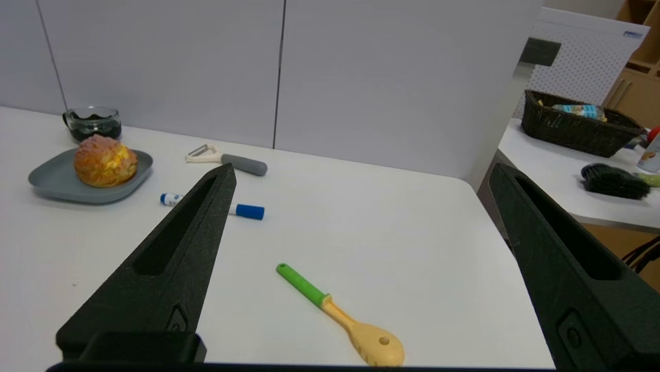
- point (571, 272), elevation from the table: 25.9cm.
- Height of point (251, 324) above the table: 0.0cm.
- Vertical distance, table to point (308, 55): 18.8cm.
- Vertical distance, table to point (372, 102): 12.7cm.
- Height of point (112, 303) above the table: 24.6cm.
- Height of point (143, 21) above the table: 19.6cm.
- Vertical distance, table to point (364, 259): 0.0cm.
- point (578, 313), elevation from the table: 25.4cm.
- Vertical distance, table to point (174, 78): 10.8cm.
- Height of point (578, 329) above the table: 25.1cm.
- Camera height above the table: 30.6cm.
